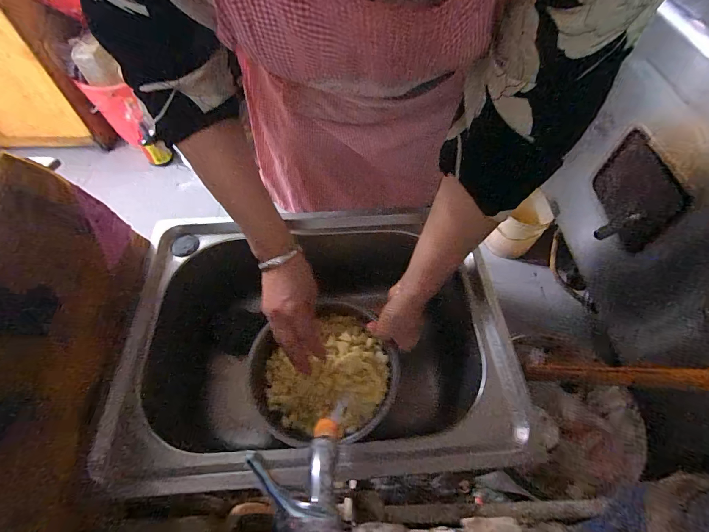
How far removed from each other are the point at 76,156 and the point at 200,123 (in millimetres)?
1542

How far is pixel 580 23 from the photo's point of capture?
206 millimetres

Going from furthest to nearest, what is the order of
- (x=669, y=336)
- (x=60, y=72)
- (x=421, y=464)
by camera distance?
(x=60, y=72) > (x=669, y=336) > (x=421, y=464)

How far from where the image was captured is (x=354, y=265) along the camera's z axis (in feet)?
2.033

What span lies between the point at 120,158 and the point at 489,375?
6.041 feet

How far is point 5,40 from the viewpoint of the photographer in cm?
120.2

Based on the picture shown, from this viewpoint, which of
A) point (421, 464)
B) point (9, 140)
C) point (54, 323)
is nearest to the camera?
point (54, 323)

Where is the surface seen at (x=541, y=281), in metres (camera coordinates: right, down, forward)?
(0.689, 0.057, 1.241)

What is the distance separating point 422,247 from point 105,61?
1.582 metres

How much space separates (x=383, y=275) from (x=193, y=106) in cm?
38.4

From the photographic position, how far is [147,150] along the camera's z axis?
144.8cm

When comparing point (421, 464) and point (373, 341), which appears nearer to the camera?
point (421, 464)

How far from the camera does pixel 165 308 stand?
447 mm

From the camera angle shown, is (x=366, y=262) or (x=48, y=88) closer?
(x=366, y=262)

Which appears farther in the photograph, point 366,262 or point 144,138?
point 144,138

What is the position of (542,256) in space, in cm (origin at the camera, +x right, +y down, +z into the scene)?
(70.9, -3.4, 127.2)

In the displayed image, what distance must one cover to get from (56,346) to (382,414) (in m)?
0.373

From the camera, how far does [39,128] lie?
4.891 ft

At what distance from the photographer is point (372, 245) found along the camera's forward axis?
2.028ft

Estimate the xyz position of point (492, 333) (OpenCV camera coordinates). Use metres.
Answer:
(0.170, 0.083, 0.414)

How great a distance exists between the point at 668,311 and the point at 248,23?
2.576 feet

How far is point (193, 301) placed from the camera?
0.489 m

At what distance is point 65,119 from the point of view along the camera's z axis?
1.449m
